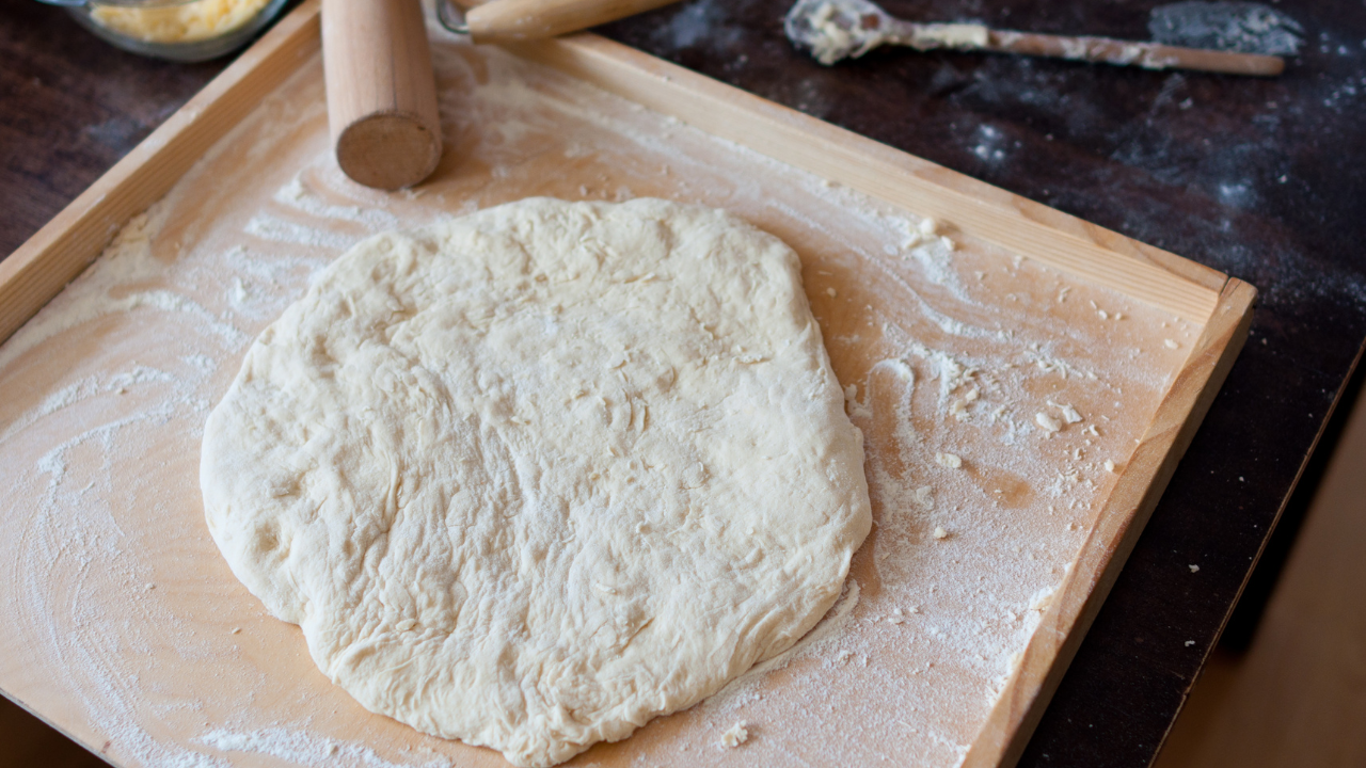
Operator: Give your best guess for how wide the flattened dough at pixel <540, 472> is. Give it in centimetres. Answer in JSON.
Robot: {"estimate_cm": 28.0}
